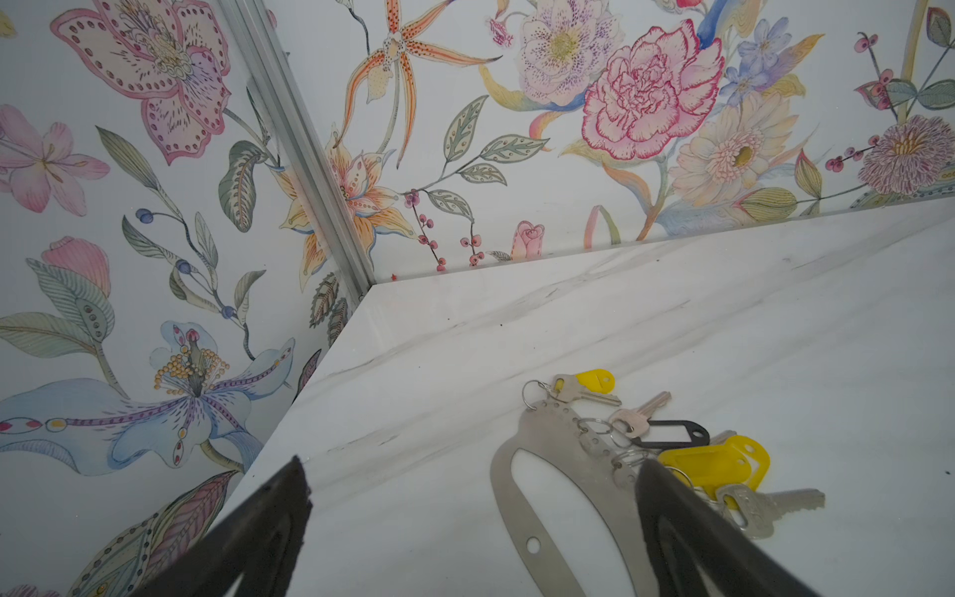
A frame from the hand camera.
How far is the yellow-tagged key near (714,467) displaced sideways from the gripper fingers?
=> 14.7 cm right.
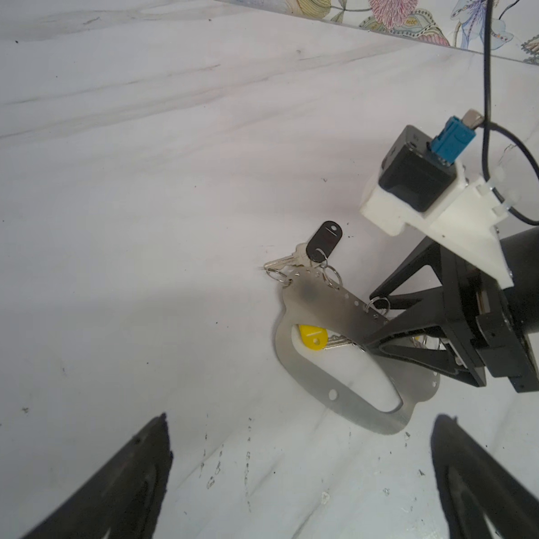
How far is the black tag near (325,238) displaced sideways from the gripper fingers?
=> 2.6 cm right.
